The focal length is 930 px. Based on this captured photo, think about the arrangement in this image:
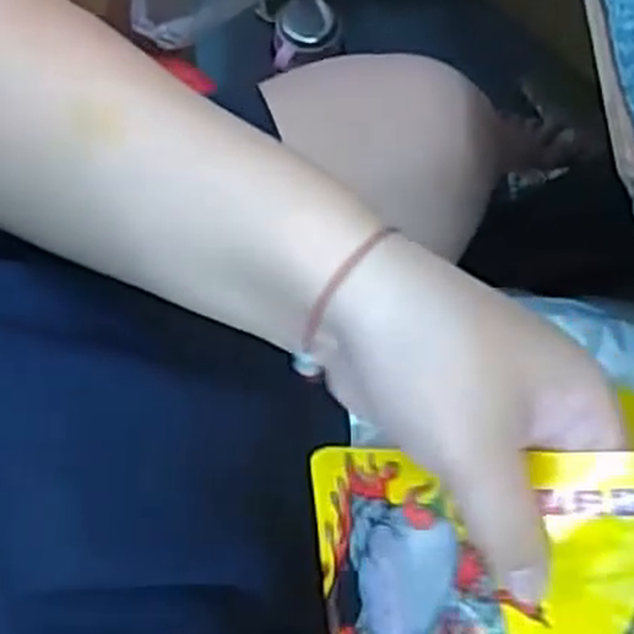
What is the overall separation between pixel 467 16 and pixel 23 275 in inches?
32.78

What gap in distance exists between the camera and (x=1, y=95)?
0.355 meters

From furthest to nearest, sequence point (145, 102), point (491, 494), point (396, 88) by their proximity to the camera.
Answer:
point (396, 88) > point (145, 102) > point (491, 494)

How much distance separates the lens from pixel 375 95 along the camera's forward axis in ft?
1.920

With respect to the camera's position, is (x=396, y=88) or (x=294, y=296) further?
(x=396, y=88)

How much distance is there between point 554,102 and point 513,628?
0.790 metres

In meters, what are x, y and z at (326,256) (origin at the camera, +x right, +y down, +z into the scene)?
(0.003, -0.021, 0.320)

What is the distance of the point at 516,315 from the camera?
0.321 meters

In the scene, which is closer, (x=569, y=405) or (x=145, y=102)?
(x=569, y=405)

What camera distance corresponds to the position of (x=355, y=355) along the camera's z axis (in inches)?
12.20

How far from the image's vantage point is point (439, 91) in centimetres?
58.2

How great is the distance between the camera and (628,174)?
411 mm

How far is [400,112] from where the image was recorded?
59.0 cm

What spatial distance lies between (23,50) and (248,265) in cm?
12.9

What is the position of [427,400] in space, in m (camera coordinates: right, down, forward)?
(0.035, 0.025, 0.298)

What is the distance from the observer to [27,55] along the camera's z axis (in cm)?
35.5

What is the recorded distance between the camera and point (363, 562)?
1.182 feet

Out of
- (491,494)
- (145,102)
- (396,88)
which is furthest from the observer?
(396,88)

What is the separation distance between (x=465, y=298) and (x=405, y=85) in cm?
30.5

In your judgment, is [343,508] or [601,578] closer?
[601,578]

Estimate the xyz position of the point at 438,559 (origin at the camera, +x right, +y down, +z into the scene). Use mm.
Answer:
(43, 85, 344)

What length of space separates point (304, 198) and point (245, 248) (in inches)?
1.08

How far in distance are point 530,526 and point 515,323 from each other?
0.067 m
